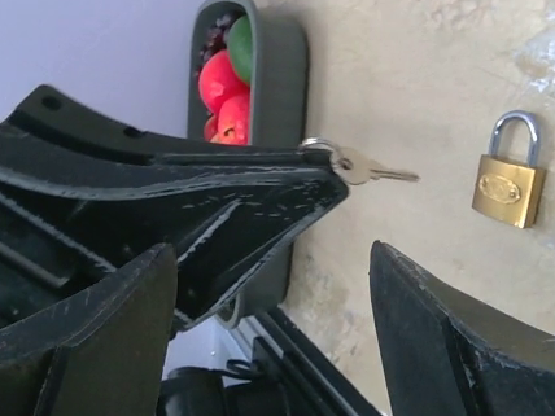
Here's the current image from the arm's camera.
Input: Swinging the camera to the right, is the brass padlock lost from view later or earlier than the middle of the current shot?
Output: later
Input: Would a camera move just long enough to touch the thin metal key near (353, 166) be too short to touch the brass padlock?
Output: yes
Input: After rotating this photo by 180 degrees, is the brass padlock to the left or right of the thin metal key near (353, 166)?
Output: left
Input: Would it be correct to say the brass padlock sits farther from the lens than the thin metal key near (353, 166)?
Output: yes
